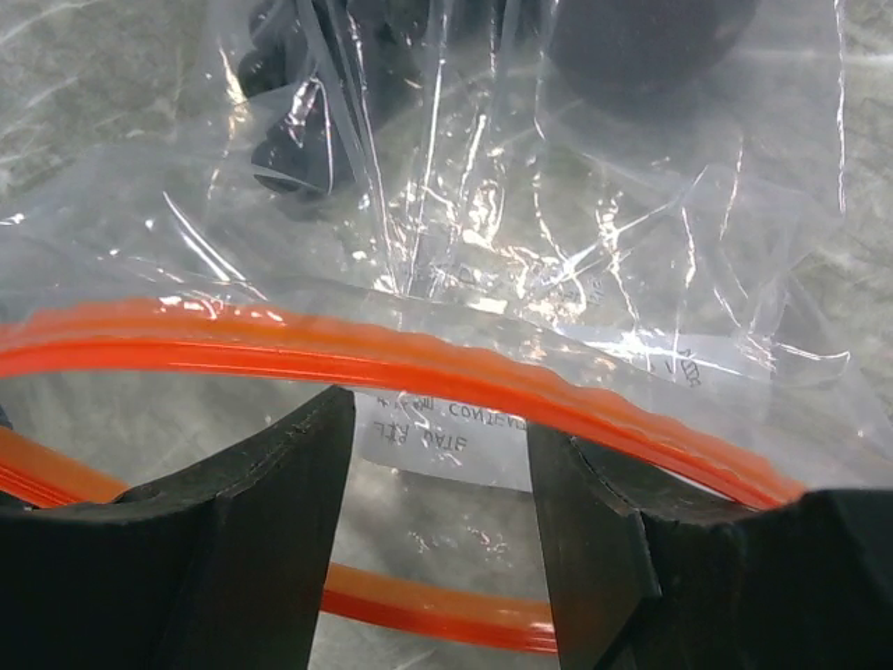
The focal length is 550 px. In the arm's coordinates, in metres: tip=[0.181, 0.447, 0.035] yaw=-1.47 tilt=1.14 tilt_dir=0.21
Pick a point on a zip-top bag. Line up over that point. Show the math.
Zip-top bag: pixel (475, 210)
Spot straight below the gripper: (438, 400)
Error right in the image ≈ 0.007 m
Error up in the image ≈ 0.066 m
Image right, in the arm's axes = (cos(yaw), sin(yaw)) = (cos(-1.47), sin(-1.47)) = (0.101, -0.995)
Image up, in the arm's axes = (-sin(yaw), cos(yaw)) = (0.995, 0.101)
Move = error right · image right + error up · image up = 0.007 · (0.101, -0.995) + 0.066 · (0.995, 0.101) = (0.066, 0.000) m
Target = tip + move = (0.181, 0.447) + (0.066, 0.000) = (0.247, 0.447) m
Length of the move = √(0.066² + 0.000²) = 0.066 m
Lined up already (within 0.02 m)? 0.066 ≥ 0.02, so no
